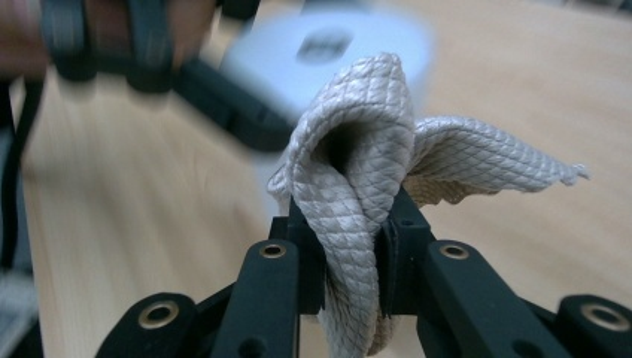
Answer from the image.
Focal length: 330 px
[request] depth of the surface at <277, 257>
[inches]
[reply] Roughly 2.7 in.
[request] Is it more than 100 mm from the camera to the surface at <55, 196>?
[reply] yep
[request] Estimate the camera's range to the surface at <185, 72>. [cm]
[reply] I'd say 9.5 cm.
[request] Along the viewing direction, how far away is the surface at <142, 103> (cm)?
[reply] Estimated at 34.6 cm.
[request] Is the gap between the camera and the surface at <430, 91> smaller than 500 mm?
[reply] yep
